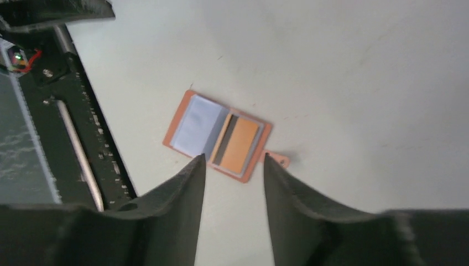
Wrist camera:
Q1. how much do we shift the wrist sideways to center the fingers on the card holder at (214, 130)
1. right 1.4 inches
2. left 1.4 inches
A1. 2

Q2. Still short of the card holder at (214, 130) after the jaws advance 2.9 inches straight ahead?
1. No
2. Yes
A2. 2

